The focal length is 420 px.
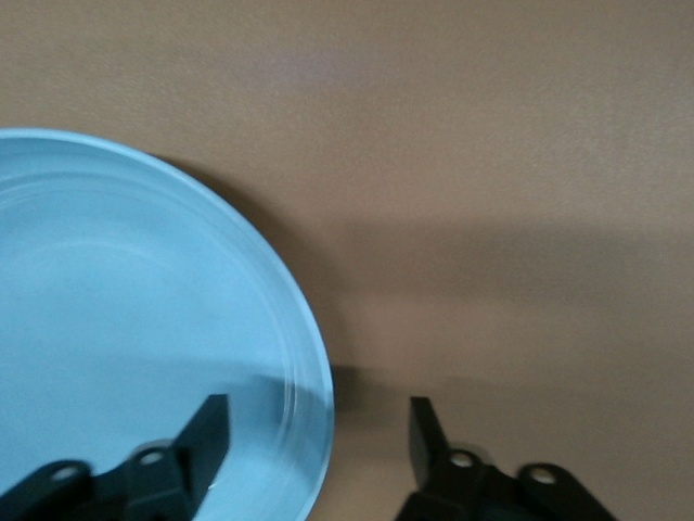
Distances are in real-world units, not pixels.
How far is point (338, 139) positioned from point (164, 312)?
0.318 ft

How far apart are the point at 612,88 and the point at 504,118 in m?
0.041

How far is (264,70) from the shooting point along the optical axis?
0.504 ft

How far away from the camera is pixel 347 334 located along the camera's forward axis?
173 mm

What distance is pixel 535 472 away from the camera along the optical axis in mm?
104

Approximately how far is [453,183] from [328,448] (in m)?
0.111

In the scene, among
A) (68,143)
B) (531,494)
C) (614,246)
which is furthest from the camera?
(614,246)

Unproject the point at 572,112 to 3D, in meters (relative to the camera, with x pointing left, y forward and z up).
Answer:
(-0.083, 0.155, 0.056)

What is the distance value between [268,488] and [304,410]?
0.040m

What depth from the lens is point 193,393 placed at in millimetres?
174

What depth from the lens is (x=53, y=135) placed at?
0.445 feet

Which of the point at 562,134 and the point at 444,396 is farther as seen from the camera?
the point at 444,396

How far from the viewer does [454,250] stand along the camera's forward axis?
0.166 metres

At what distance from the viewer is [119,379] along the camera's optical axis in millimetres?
174

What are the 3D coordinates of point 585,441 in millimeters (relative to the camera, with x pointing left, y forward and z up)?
(-103, 182, -78)

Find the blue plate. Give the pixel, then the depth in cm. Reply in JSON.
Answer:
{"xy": [129, 326], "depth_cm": 16.9}

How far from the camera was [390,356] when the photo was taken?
0.175 m
